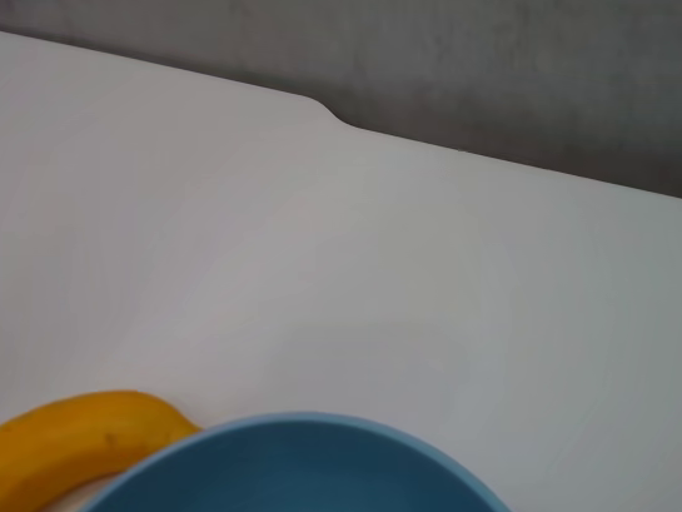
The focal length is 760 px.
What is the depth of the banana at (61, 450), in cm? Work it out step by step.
True span ~ 4.1 cm
Edge pixels: (36, 409), (82, 484)
Apparent span = sqrt((82 - 36)**2 + (484 - 409)**2) = 88 px
Depth = focal length * true span / apparent span = 760 * 4.1 / 88 = 35.4 cm
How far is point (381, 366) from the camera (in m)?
0.405
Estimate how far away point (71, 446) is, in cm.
34.6
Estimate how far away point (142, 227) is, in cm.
51.0
